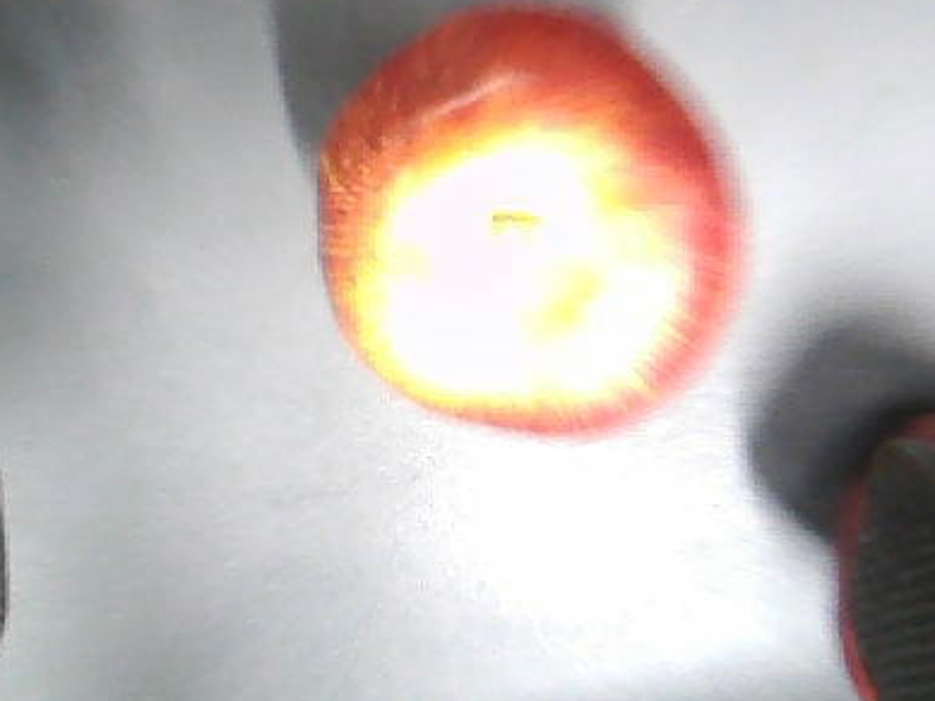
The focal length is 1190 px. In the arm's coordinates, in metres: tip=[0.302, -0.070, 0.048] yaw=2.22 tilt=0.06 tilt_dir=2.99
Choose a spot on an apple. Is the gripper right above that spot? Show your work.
Apple: pixel (527, 224)
Going straight down, the gripper lands at: (406, 300)
Error right in the image: about 0.018 m
Error up in the image: about 0.012 m
Image right, in the arm's axes = (cos(yaw), sin(yaw)) = (cos(2.22), sin(2.22)) = (-0.605, 0.797)
Image up, in the arm's axes = (-sin(yaw), cos(yaw)) = (-0.797, -0.605)
Move = error right * image right + error up * image up = 0.018 * (-0.605, 0.797) + 0.012 * (-0.797, -0.605) = (-0.020, 0.007) m
Target = tip + move = (0.302, -0.070) + (-0.020, 0.007) = (0.282, -0.063) m
Distance to move = sqrt((-0.020)^2 + 0.007^2) = 0.021 m
Lined up (within 0.02 m)? 0.021 >= 0.02, so no
